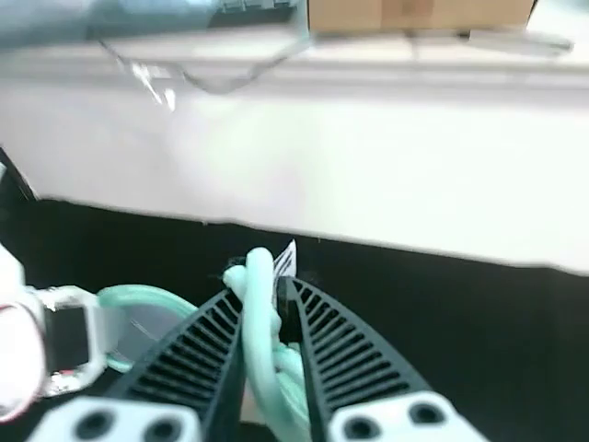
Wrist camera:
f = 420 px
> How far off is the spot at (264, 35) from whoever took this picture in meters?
0.389
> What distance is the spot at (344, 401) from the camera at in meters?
0.082
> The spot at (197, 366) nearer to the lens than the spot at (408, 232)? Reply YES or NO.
YES
